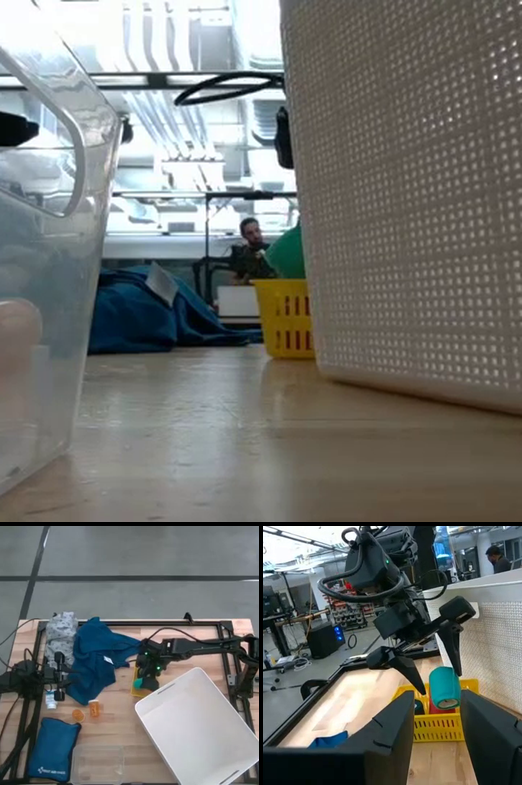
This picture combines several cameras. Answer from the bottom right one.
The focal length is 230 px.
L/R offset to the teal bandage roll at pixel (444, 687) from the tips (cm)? 3.0 centimetres right to line up with the teal bandage roll at pixel (444, 687).
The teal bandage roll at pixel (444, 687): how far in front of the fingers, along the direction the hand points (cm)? I'd say 21.6 centimetres.
